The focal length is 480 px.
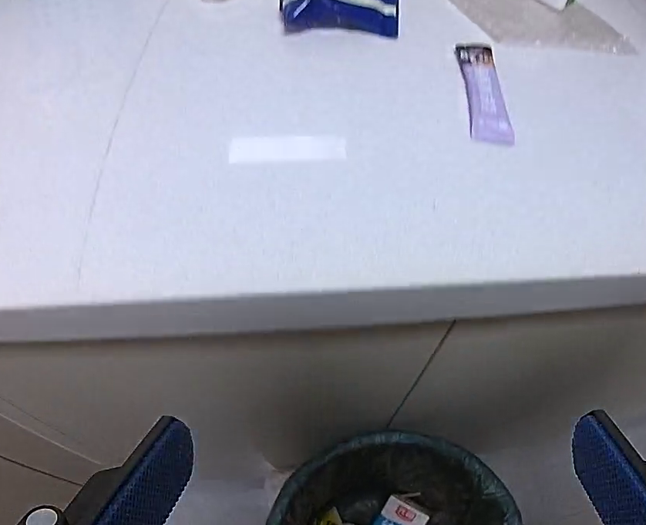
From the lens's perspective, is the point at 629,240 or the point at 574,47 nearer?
the point at 629,240

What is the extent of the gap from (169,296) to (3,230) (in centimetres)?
11.6

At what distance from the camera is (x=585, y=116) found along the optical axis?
0.290 meters

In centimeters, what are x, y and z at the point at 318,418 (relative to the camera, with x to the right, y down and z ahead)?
(-0.6, 15.6, 46.2)

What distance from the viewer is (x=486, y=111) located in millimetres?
273

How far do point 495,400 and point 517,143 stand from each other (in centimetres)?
32.0

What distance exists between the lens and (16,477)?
41.3 centimetres

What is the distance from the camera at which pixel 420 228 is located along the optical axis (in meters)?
0.226

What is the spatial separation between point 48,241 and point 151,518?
18.0cm

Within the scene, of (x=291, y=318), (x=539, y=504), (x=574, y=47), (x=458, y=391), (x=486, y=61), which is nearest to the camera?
(x=291, y=318)

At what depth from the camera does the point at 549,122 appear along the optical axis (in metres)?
0.282

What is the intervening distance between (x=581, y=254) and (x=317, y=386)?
231 mm

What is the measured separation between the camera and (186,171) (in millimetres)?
241

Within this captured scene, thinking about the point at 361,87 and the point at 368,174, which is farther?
the point at 361,87

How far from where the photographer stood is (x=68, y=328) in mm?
212

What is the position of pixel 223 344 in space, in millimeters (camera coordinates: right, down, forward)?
(-62, 50, 287)

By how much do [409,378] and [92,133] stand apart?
0.302m

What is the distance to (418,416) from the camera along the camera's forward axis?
0.505 m

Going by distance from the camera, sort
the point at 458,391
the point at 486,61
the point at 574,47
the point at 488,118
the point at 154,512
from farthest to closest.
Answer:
the point at 458,391 → the point at 574,47 → the point at 486,61 → the point at 488,118 → the point at 154,512

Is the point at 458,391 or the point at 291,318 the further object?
the point at 458,391

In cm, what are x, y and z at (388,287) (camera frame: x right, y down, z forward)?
(2.9, 1.1, 20.9)

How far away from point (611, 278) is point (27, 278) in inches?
11.82

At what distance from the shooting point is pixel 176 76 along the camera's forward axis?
28.8cm
